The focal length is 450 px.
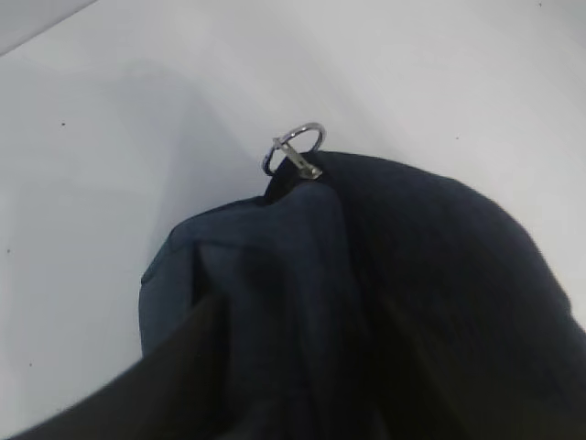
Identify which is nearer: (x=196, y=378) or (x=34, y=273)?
(x=196, y=378)

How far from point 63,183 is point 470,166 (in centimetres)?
25.2

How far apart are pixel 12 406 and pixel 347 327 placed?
0.204 metres

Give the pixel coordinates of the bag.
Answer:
(412, 276)

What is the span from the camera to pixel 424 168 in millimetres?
297

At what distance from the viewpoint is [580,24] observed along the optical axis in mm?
359

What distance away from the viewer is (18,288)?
0.766ft

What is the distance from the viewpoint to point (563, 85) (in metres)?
0.339

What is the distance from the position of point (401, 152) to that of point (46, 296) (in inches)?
8.77

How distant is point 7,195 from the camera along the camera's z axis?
242 millimetres

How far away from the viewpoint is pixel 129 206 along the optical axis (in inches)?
9.94

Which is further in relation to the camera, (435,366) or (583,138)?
(583,138)

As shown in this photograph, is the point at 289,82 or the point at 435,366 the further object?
the point at 289,82

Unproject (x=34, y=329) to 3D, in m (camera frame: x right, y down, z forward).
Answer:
(-0.131, 0.063, 0.231)

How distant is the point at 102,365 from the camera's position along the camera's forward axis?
0.234 metres

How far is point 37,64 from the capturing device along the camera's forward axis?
0.261 m

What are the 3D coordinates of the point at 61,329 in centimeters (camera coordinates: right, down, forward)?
(-11.9, 6.4, 23.3)

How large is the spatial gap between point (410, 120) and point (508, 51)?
4.05 inches
